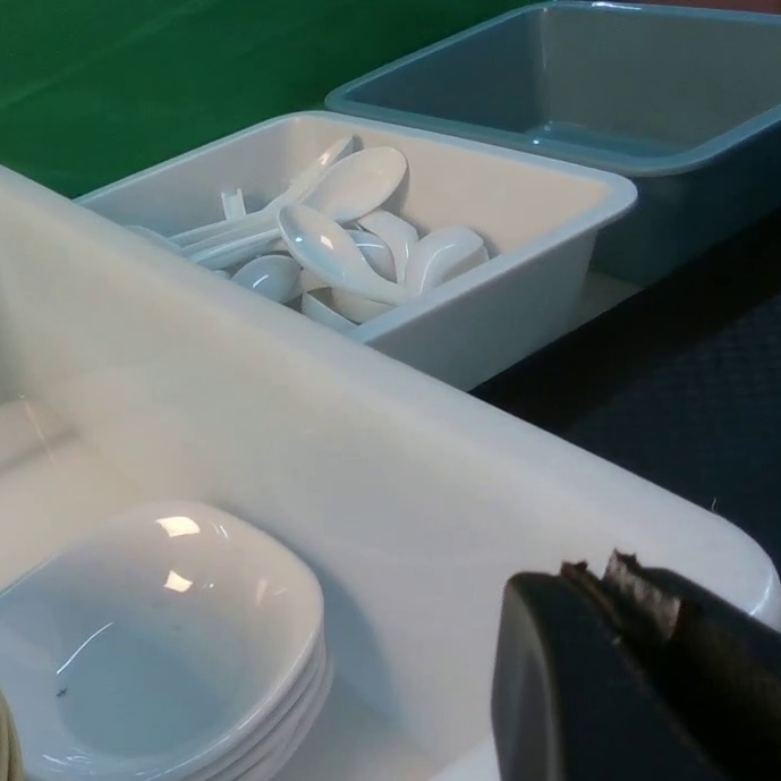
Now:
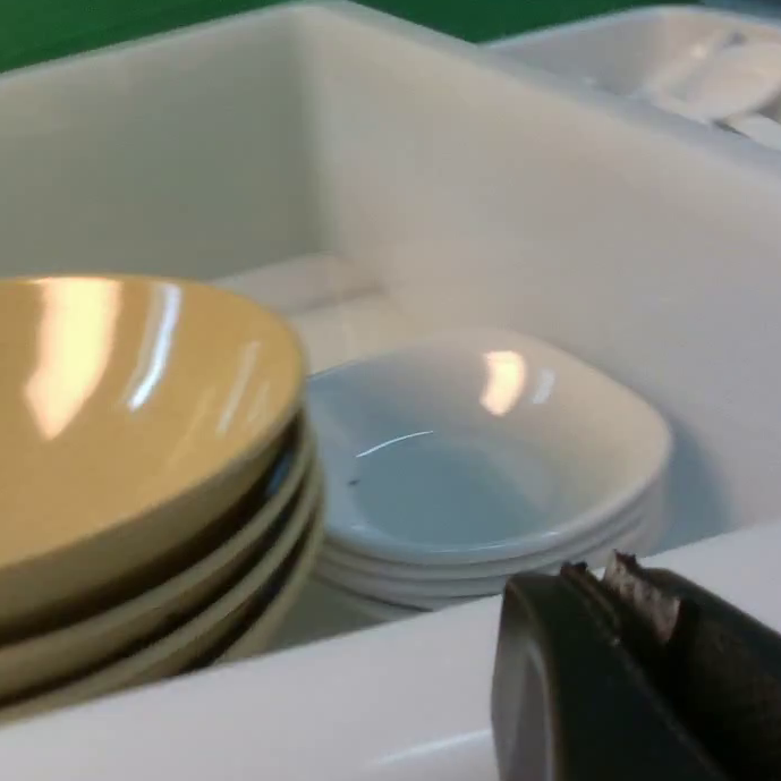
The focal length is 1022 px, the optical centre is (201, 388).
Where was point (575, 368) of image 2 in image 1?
[239, 530]
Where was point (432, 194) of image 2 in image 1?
[101, 354]
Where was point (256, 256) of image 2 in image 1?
out of view
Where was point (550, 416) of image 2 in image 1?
[224, 577]
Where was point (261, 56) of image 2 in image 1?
out of view
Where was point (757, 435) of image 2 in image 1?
[387, 583]
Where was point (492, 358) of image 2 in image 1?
[169, 528]
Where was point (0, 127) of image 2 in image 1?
out of view
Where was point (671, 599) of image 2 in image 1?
on the gripper
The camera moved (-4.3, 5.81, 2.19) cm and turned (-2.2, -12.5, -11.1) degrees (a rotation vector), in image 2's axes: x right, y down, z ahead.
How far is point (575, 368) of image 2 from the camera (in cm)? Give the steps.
Match in image 1: (239, 530)
Lens distortion: small
Without the rotation = (239, 530) rotated by (2.2, 12.5, 11.1) degrees = (440, 521)
Parallax in y = 521 - 368 = 153 px
Pixels from centre = 521 - 388 = 133 px
Depth = (focal length · move down - pixels from centre · move ahead) / parallax = (1022 · 5.81 - 133 · 2.19) / 153 = (5937.82 - 291.27) / 153 = 5646.55 / 153 = 36.9 cm
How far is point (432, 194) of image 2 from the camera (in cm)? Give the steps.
Match in image 1: (101, 354)
Lens distortion: small
Without the rotation = (101, 354) rotated by (2.2, 12.5, 11.1) degrees = (336, 318)
Parallax in y = 318 - 194 = 124 px
Pixels from centre = 318 - 388 = -70 px
Depth = (focal length · move down - pixels from centre · move ahead) / parallax = (1022 · 5.81 - (-70) · 2.19) / 124 = (5937.82 - (-153.3)) / 124 = 6091.12 / 124 = 49.1 cm
